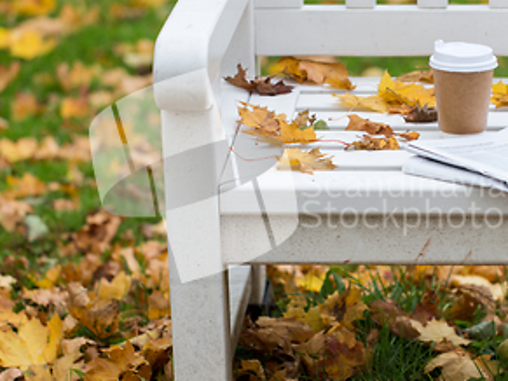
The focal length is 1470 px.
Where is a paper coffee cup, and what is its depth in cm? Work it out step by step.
Position in the image: (463, 86)
Opposite edges: (461, 42), (463, 133)
Span in the image = sqrt((463 - 461)^2 + (133 - 42)^2) = 91 px
True span: about 11.8 cm
Depth = focal length * true span / span in the image = 1470 * 11.8 / 91 = 190.6 cm
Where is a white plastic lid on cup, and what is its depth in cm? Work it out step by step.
Position in the image: (463, 58)
Opposite edges: (432, 56), (498, 63)
Span in the image = sqrt((498 - 432)^2 + (63 - 56)^2) = 66 px
True span: about 8.7 cm
Depth = focal length * true span / span in the image = 1470 * 8.7 / 66 = 193.8 cm
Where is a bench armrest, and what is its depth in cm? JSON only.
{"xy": [203, 23], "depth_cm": 182.2}
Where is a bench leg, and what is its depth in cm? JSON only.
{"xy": [201, 357], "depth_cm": 186.7}
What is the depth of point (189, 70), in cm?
174.9
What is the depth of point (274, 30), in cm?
232.0
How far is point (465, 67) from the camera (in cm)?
190.2
